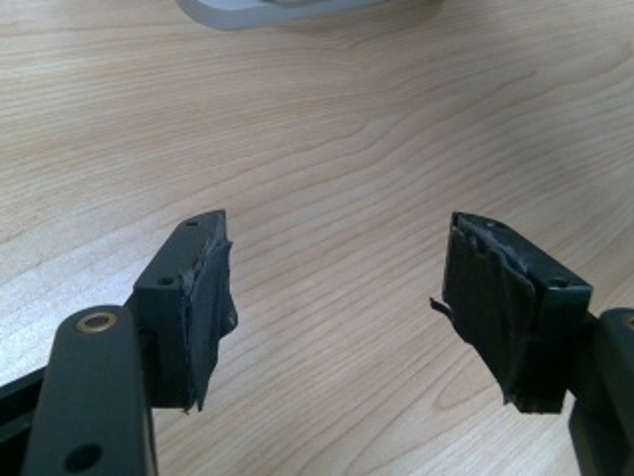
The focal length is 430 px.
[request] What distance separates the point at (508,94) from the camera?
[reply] 28.1 centimeters
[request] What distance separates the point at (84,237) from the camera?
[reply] 15.4 centimeters
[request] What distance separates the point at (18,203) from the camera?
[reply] 15.0 centimeters
